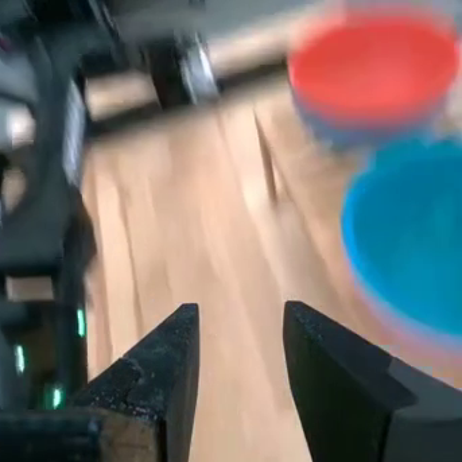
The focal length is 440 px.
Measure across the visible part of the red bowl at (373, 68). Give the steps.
Actual size: about 14.4 cm
Edge pixels: (290, 67), (458, 67)
Size in the image = 458 - 290 = 168 px
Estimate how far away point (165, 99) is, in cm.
80.2
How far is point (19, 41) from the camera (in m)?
2.73
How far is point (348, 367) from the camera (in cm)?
7.0
